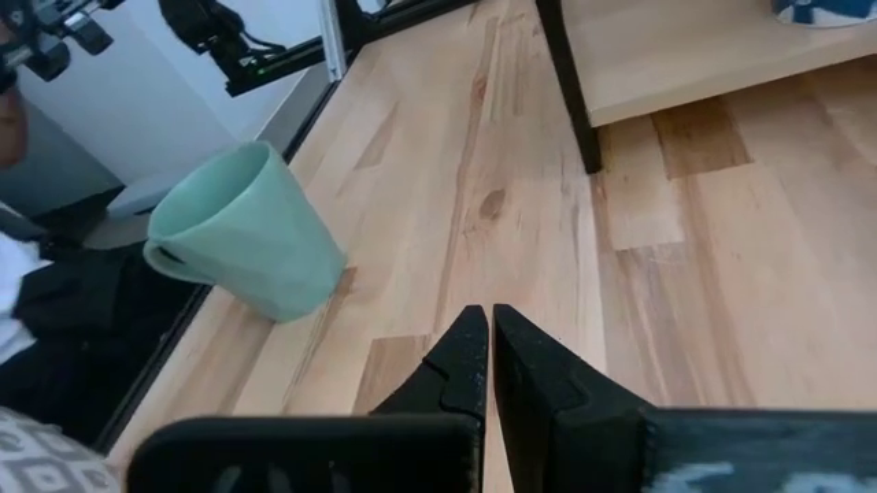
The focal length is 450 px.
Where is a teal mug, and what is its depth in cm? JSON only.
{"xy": [239, 233], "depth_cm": 24.9}
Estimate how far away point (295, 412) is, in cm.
25.4
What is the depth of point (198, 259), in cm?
25.7
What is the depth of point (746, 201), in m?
0.232
